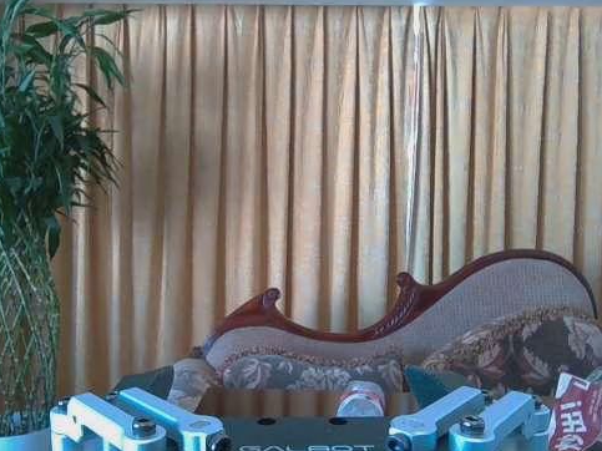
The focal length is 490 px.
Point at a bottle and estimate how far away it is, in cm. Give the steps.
Location: (362, 399)
Edges: (340, 399), (384, 399)
Apparent span = 384 − 340 = 44 px
True span ≈ 6.4 cm
Depth = focal length × true span ÷ apparent span = 490 × 6.4 ÷ 44 = 71.3 cm
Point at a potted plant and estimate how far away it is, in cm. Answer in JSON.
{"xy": [16, 143], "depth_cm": 181.1}
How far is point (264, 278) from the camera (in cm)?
262.7
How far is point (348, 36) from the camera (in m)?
2.570
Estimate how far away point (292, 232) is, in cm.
261.3
